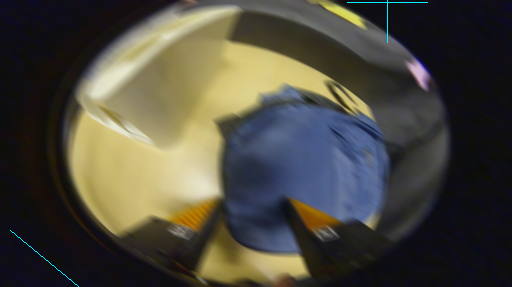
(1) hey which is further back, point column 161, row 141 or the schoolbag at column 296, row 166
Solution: the schoolbag at column 296, row 166
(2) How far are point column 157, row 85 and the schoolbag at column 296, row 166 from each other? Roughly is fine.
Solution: ~195 mm
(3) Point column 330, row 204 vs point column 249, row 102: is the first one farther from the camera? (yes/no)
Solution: no
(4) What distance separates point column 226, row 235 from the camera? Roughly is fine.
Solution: ~147 mm
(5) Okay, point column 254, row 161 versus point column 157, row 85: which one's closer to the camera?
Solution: point column 157, row 85
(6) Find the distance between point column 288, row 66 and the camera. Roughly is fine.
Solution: ~324 mm
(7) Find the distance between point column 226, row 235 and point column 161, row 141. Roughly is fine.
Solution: ~177 mm
